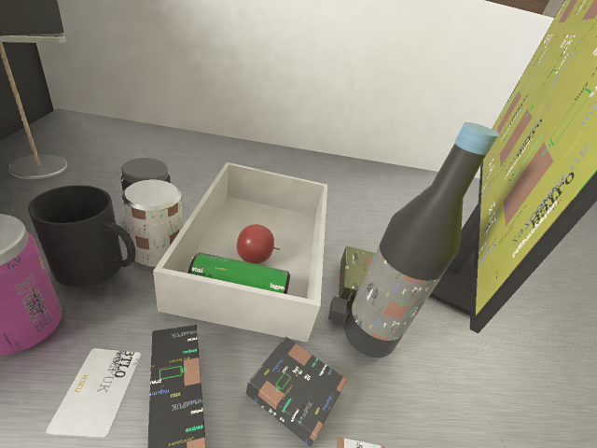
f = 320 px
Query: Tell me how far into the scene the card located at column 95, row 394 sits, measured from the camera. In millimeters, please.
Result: 326mm
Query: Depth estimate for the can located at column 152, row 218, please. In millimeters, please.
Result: 417mm
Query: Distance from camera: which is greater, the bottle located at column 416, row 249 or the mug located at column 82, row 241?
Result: The mug
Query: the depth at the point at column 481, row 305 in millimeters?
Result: 290mm
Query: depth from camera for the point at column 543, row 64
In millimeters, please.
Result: 510mm
